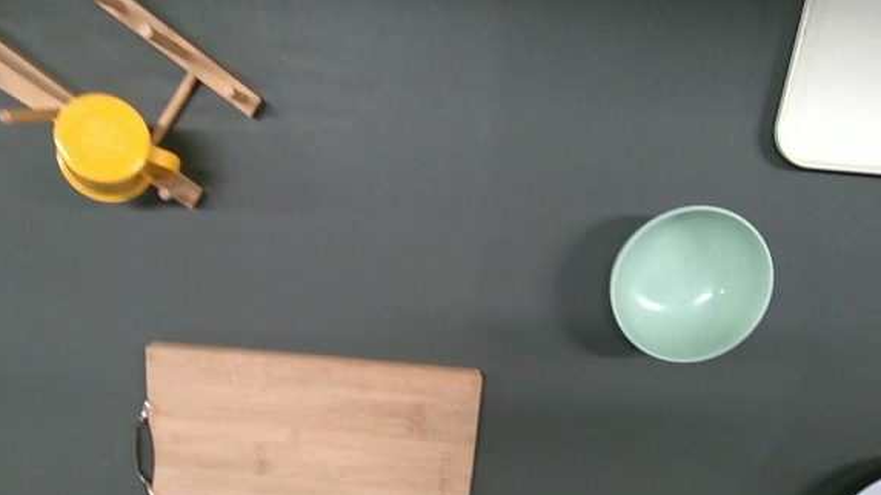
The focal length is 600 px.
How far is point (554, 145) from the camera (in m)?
0.531
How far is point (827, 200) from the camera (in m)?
0.530
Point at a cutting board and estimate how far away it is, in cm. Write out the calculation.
Pixel: (302, 463)
Endpoints: (154, 449), (471, 478)
Span in the image = √((471 − 154)² + (478 − 449)²) = 318 px
Physical span ≈ 32.5 cm
Distance from the camera = focal length × physical span / span in the image = 600 × 32.5 / 318 = 61.3 cm
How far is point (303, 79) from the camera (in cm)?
52.8
